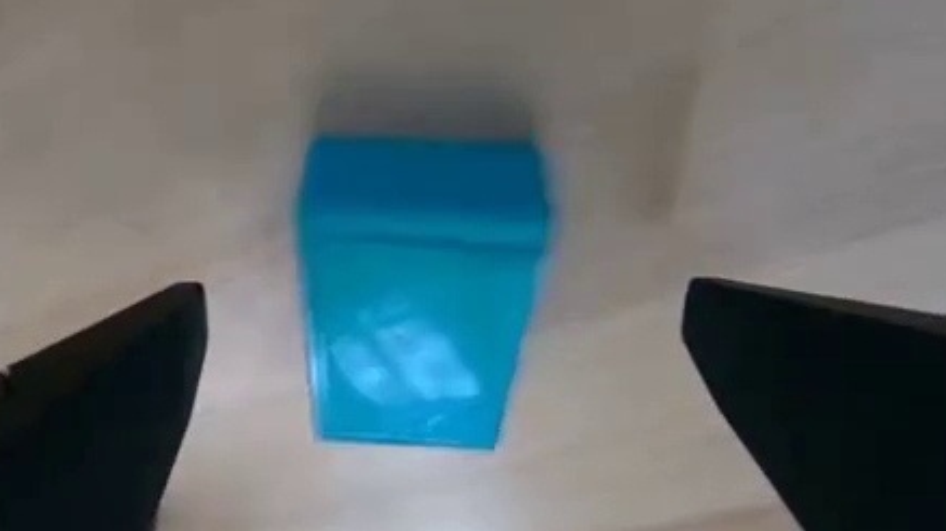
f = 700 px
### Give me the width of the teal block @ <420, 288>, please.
3.1 cm

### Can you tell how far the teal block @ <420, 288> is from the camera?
9.4 cm

